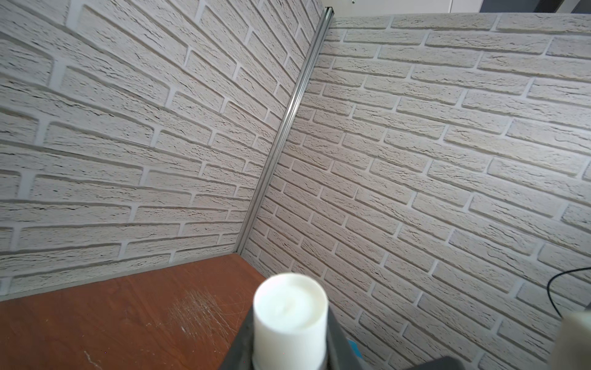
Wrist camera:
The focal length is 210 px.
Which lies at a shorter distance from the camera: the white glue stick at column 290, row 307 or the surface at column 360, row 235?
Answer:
The white glue stick at column 290, row 307, I think.
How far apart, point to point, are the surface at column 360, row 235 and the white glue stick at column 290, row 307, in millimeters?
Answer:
The distance is about 651 millimeters.
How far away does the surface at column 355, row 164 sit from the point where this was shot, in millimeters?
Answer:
I'd estimate 689 millimeters.
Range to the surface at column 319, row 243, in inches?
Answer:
Approximately 28.9 inches.
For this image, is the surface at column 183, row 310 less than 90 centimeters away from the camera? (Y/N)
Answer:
Y
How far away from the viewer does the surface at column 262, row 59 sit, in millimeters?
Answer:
Depth: 642 millimeters.
